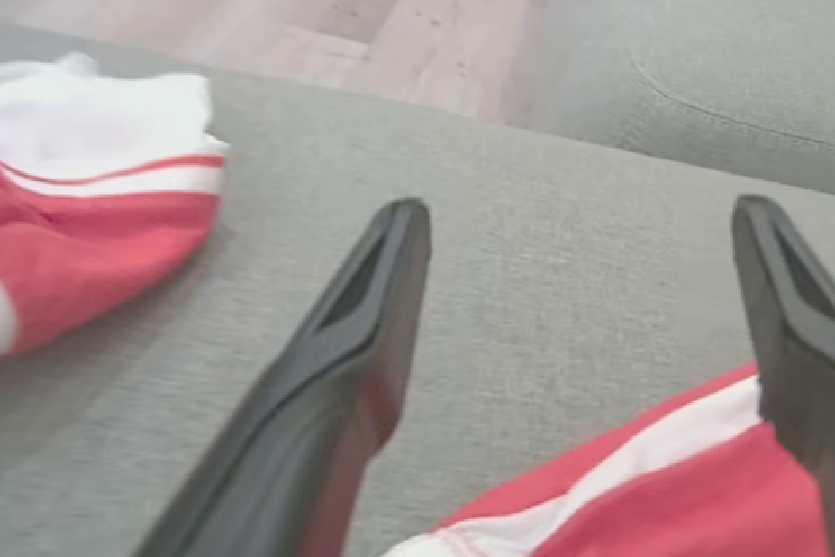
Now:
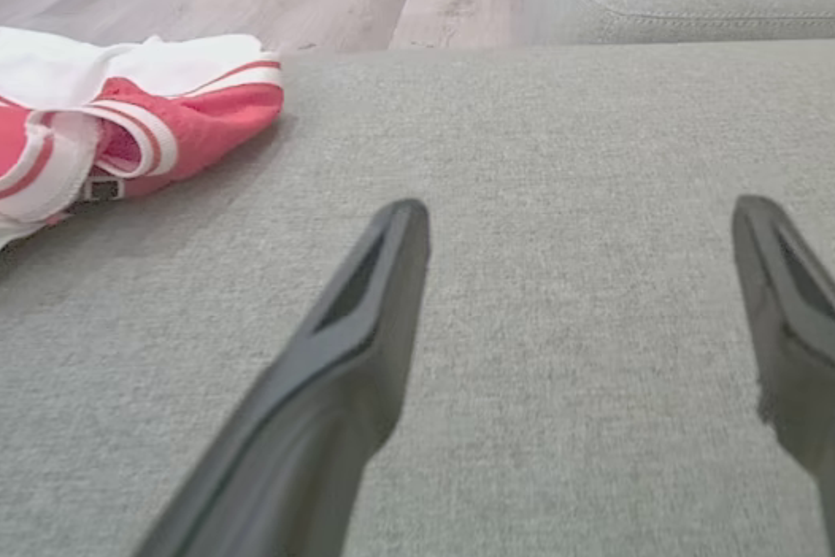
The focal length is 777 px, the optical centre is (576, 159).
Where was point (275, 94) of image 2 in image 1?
[206, 207]
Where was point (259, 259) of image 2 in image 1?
[100, 553]
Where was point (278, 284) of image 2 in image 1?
out of view
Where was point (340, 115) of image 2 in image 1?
[294, 243]
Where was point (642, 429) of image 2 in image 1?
out of view
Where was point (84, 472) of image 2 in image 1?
out of view
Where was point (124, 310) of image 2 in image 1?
out of view
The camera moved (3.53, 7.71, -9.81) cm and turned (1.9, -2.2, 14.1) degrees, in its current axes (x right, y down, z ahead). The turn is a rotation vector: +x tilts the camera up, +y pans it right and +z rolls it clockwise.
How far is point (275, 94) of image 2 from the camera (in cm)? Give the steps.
In image 1: (206, 207)
Lens distortion: small
Without the rotation = (206, 207) rotated by (-1.9, 2.2, -14.1) degrees = (266, 316)
Parallax in y = 316 − 94 = 222 px
Pixels from centre = 316 − 159 = 157 px
Depth = (focal length × move down − pixels from centre × move ahead) / parallax = (777 × 7.71 − 157 × (-9.81)) / 222 = (5990.67 − (-1540.17)) / 222 = 7530.84 / 222 = 33.9 cm
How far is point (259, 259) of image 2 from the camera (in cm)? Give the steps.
In image 1: (100, 553)
Lens distortion: too large to triangulate
Depth by eye ≈ 26.0 cm
